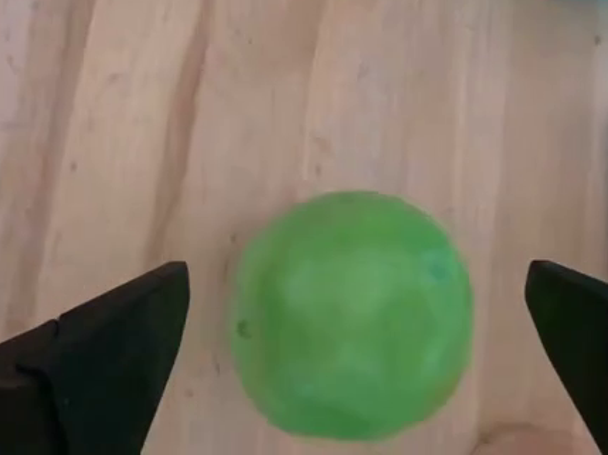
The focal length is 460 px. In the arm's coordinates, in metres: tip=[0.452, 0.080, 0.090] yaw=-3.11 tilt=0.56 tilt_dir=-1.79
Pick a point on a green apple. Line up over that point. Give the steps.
Green apple: pixel (353, 315)
Where the gripper would land: (347, 280)
Error right in the picture ≈ 0.002 m
Error up in the picture ≈ -0.009 m
Picture right, in the arm's axes = (cos(yaw), sin(yaw)) = (cos(-3.11), sin(-3.11)) = (-1.000, -0.032)
Picture up, in the arm's axes = (-sin(yaw), cos(yaw)) = (0.032, -1.000)
Move = error right · picture right + error up · picture up = 0.002 · (-1.000, -0.032) + (-0.009) · (0.032, -1.000) = (-0.002, 0.009) m
Target = tip + move = (0.452, 0.080) + (-0.002, 0.009) = (0.450, 0.089) m
Length of the move = √((-0.002)² + 0.009²) = 0.009 m
Already lined up (within 0.02 m)? 0.009 < 0.02, so yes
